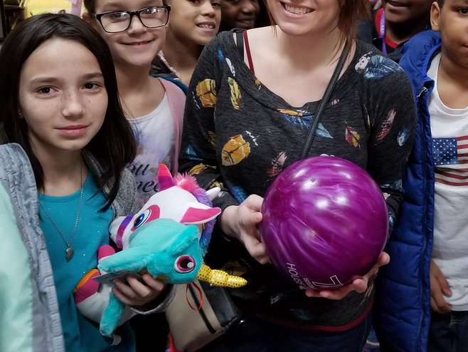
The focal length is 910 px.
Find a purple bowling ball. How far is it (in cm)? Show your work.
Pixel: (324, 222)
Endpoints: (324, 155), (324, 287)
Size in pixels = 287 - 155 = 132 px
Actual size ≈ 20.9 cm
Depth = focal length * actual size / size in pixels = 910 * 20.9 / 132 = 144.1 cm
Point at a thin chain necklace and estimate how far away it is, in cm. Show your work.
Pixel: (75, 224)
Endpoints: (67, 261), (80, 159)
Size in pixels = sqrt((80 - 67)^2 + (261 - 159)^2) = 103 px
Actual size ≈ 17.0 cm
Depth = focal length * actual size / size in pixels = 910 * 17.0 / 103 = 150.2 cm
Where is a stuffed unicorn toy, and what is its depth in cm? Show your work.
Pixel: (155, 248)
Endpoints: (82, 313), (218, 189)
Size in pixels = sqrt((218 - 82)^2 + (313 - 189)^2) = 184 px
Actual size ≈ 29.5 cm
Depth = focal length * actual size / size in pixels = 910 * 29.5 / 184 = 145.9 cm
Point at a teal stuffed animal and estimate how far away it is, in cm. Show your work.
Pixel: (153, 258)
Endpoints: (99, 320), (195, 226)
Size in pixels = sqrt((195 - 99)^2 + (320 - 226)^2) = 134 px
Actual size ≈ 20.8 cm
Depth = focal length * actual size / size in pixels = 910 * 20.8 / 134 = 141.3 cm
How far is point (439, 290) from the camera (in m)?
1.80
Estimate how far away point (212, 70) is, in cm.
166.2
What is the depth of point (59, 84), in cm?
150.9
